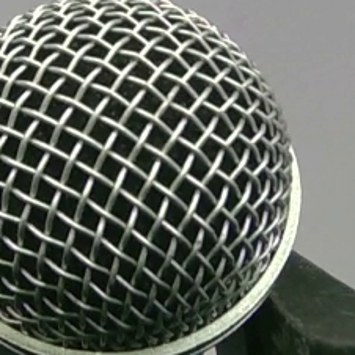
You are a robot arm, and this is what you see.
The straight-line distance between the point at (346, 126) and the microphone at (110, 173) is 442 mm.
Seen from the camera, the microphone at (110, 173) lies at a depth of 71 mm.
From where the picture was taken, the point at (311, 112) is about 492 mm away.
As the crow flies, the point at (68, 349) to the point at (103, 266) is 14 mm.
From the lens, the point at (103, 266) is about 72 mm away.
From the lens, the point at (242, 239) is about 78 mm away.
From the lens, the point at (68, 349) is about 79 mm away.
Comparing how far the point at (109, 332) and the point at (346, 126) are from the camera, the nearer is the point at (109, 332).
